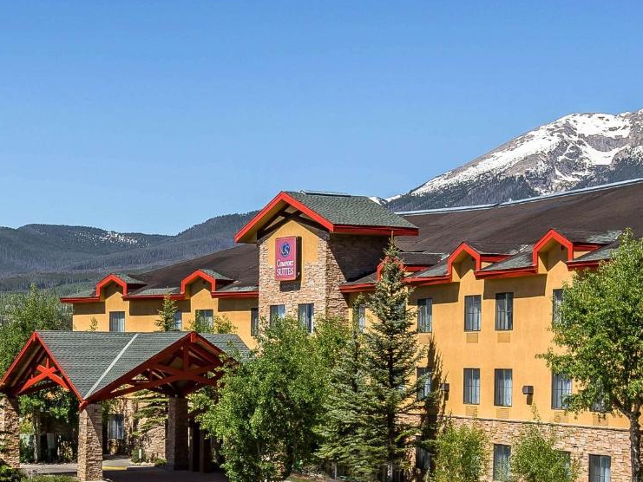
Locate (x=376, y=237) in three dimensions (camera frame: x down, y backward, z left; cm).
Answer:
(-14, -5597, -248)

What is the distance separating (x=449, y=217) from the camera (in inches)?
2604

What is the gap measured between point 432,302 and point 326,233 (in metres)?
6.38

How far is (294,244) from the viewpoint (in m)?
56.1

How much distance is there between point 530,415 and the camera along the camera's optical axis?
45293mm

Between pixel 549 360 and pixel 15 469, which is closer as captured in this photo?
pixel 549 360

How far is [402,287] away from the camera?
162 feet

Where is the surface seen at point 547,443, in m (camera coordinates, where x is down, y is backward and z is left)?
(7.07, -43.27, -7.90)

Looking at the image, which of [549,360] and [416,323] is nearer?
[549,360]

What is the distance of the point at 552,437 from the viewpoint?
43651 mm

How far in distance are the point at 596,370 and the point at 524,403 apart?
792 centimetres

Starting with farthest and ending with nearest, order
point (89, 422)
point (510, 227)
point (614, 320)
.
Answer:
point (510, 227)
point (89, 422)
point (614, 320)

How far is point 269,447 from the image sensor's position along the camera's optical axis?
42078 mm

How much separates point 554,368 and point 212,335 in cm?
1765

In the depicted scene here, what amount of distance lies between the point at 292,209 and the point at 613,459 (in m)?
20.7

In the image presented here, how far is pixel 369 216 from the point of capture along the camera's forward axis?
56203mm

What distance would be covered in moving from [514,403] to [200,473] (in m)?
14.7

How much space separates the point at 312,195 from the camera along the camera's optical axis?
56.6 m

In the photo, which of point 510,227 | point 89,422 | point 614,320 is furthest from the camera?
point 510,227

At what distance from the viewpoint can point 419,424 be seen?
50.8 m

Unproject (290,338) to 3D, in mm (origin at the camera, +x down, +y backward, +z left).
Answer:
(3817, -48214, 1222)

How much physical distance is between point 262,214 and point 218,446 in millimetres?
11294
